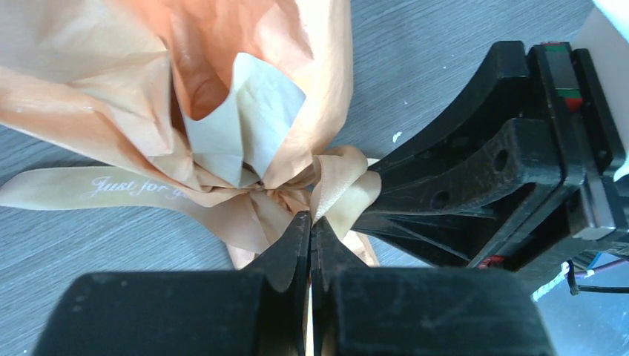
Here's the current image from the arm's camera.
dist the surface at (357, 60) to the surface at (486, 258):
15 cm.
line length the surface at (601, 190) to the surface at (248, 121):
12 cm.
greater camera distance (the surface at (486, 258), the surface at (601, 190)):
The surface at (486, 258).
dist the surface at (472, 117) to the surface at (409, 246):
8 cm.
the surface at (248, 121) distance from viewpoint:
13 cm.
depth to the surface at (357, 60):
23 cm.
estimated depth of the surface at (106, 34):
9 cm.
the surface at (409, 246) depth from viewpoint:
18 cm.
